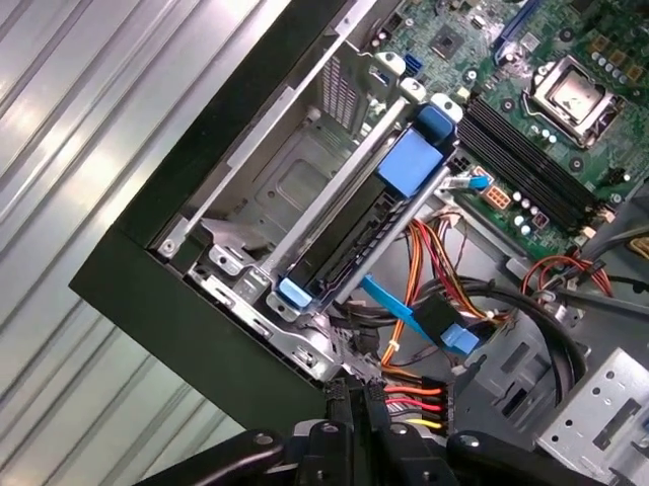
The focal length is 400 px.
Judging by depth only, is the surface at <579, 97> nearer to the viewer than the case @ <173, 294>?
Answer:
no
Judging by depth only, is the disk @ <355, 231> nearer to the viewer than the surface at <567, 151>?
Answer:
yes
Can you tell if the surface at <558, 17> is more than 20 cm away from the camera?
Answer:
yes
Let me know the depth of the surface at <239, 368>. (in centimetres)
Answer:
18.1
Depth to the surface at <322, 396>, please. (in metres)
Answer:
0.182
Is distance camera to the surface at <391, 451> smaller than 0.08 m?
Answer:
no
